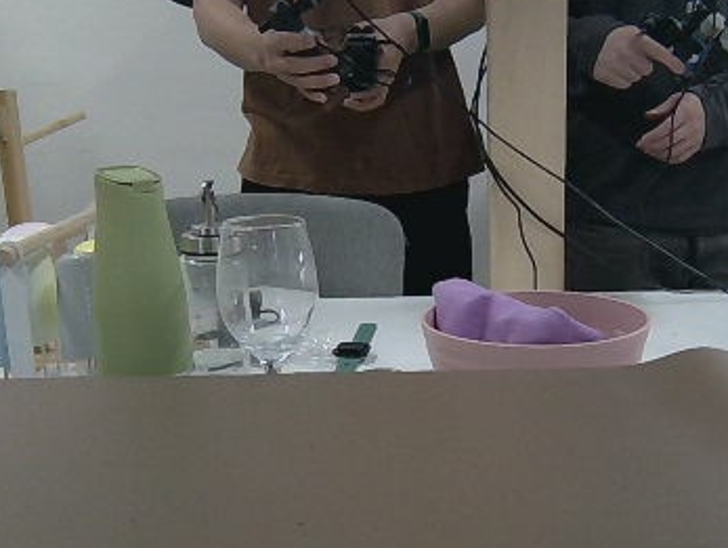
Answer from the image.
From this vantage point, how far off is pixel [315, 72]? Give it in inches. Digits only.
60.8
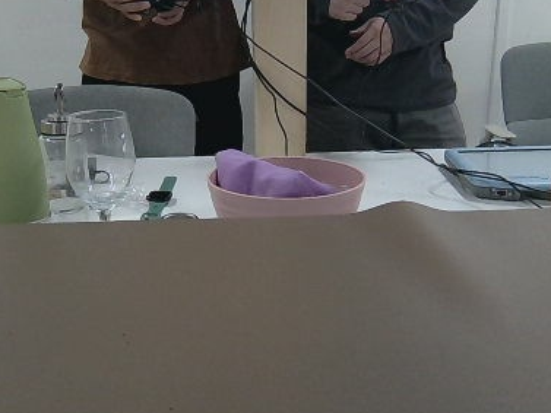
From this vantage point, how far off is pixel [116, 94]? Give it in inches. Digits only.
53.5
